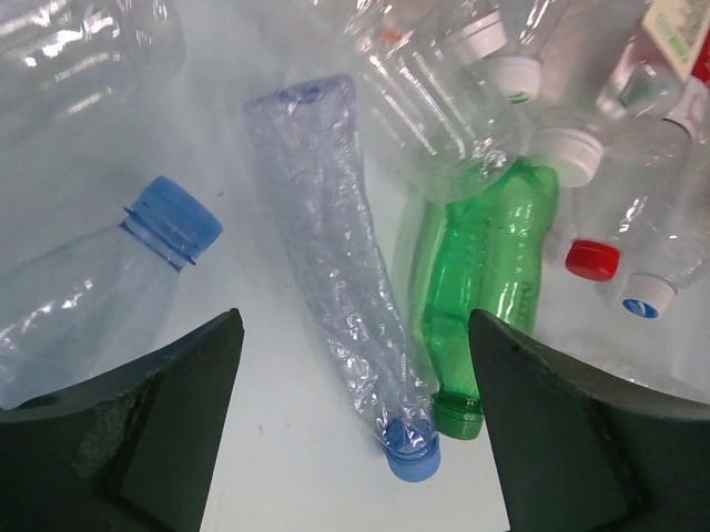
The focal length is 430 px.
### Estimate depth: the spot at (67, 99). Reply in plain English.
The camera sees the spot at (67, 99) at a depth of 160 millimeters.

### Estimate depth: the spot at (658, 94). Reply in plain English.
The camera sees the spot at (658, 94) at a depth of 239 millimeters.

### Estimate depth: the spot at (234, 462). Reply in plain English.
The camera sees the spot at (234, 462) at a depth of 228 millimeters.

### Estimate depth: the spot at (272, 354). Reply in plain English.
The camera sees the spot at (272, 354) at a depth of 230 millimeters.

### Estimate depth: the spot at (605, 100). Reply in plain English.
The camera sees the spot at (605, 100) at a depth of 235 millimeters.

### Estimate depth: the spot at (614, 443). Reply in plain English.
The camera sees the spot at (614, 443) at a depth of 61 millimeters.

